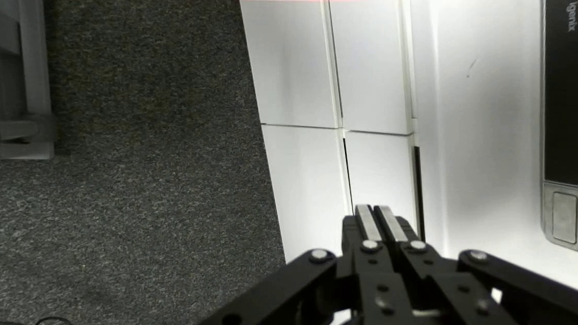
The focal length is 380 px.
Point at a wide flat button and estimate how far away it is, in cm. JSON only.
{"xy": [565, 217], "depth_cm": 44.5}
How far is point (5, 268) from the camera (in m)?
1.172
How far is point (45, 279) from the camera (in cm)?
122.5
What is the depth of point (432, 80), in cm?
41.8
